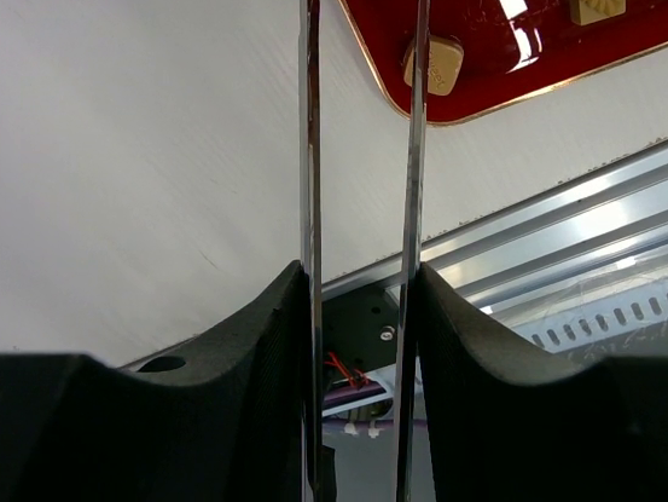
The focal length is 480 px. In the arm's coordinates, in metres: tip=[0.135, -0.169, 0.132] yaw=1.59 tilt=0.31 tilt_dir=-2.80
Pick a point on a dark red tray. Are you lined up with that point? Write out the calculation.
Dark red tray: pixel (489, 30)
Where the gripper would land: (383, 121)
Gap right in the picture ≈ 0.047 m
Gap up in the picture ≈ 0.049 m
Picture right, in the arm's axes = (cos(yaw), sin(yaw)) = (cos(1.59), sin(1.59)) = (-0.019, 1.000)
Picture up, in the arm's axes = (-sin(yaw), cos(yaw)) = (-1.000, -0.019)
Move = gap right * picture right + gap up * picture up = 0.047 * (-0.019, 1.000) + 0.049 * (-1.000, -0.019) = (-0.050, 0.046) m
Goal = tip + move = (0.135, -0.169) + (-0.050, 0.046) = (0.085, -0.123) m
Length of the move = sqrt((-0.050)^2 + 0.046^2) = 0.068 m
Lined up (within 0.02 m)? 0.068 >= 0.02, so no
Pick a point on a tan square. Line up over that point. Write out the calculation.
Tan square: pixel (434, 64)
Where the gripper would land: (383, 121)
Gap right in the picture ≈ 0.023 m
Gap up in the picture ≈ 0.036 m
Picture right, in the arm's axes = (cos(yaw), sin(yaw)) = (cos(1.59), sin(1.59)) = (-0.019, 1.000)
Picture up, in the arm's axes = (-sin(yaw), cos(yaw)) = (-1.000, -0.019)
Move = gap right * picture right + gap up * picture up = 0.023 * (-0.019, 1.000) + 0.036 * (-1.000, -0.019) = (-0.036, 0.022) m
Goal = tip + move = (0.135, -0.169) + (-0.036, 0.022) = (0.099, -0.147) m
Length of the move = sqrt((-0.036)^2 + 0.022^2) = 0.042 m
Lined up before moving (within 0.02 m)? 0.042 >= 0.02, so no
